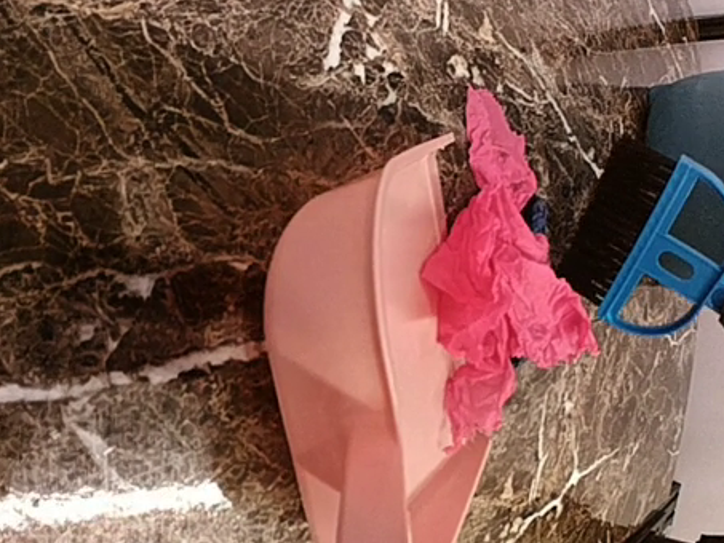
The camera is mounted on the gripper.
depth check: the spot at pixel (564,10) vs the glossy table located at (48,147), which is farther spot at pixel (564,10)
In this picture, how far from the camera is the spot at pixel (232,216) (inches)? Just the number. 6.2
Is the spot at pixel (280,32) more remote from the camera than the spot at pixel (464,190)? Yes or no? no
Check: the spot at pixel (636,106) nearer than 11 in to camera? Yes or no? no
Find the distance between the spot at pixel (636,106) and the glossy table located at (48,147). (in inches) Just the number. 17.7
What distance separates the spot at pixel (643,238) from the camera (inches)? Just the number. 9.8
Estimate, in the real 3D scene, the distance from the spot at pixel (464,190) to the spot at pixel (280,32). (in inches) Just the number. 4.3
